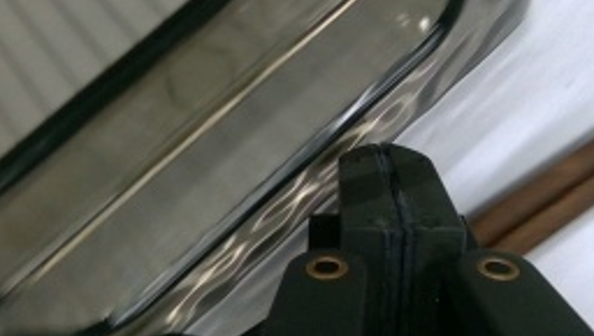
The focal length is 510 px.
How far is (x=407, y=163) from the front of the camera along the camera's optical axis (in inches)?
3.58

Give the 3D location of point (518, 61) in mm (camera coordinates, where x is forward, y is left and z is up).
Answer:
(120, -55, 26)

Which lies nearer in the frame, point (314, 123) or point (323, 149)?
point (323, 149)

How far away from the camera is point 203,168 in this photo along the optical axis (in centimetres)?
13.0

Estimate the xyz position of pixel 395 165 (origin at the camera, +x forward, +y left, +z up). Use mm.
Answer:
(91, -18, 0)

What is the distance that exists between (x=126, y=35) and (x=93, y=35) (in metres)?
0.010

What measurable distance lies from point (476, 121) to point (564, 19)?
36mm

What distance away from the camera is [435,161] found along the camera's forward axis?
0.385 feet

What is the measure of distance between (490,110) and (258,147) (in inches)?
2.27

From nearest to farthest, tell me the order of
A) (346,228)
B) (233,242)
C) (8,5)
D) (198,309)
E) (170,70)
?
(170,70) → (346,228) → (233,242) → (198,309) → (8,5)

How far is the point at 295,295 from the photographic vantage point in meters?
0.064

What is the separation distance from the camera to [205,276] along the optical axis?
99 millimetres

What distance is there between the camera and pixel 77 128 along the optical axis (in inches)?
1.93

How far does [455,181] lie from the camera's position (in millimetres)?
115

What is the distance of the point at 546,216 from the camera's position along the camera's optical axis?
0.355ft

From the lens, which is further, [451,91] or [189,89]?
[451,91]

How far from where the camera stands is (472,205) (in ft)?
0.369

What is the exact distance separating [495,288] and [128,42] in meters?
0.122

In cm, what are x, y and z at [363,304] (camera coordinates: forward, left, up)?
(6.2, -0.8, -1.7)

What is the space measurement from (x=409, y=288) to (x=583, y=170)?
2.42 inches

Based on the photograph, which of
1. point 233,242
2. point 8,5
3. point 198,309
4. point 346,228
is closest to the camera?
point 346,228

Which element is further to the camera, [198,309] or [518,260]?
[198,309]
